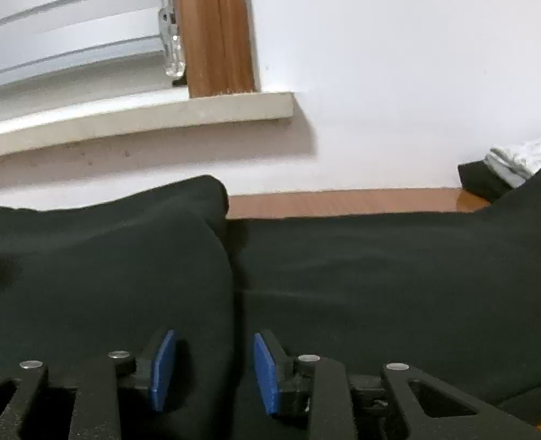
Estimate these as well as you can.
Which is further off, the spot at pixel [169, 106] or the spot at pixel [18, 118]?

spot at pixel [18, 118]

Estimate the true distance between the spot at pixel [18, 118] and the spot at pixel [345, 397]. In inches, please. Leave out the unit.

23.7

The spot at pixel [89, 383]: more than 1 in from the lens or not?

yes

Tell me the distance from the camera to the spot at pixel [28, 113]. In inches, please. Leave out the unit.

19.8

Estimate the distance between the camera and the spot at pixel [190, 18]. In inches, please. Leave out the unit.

16.0

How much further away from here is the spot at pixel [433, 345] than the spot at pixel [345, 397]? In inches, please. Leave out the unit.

2.9

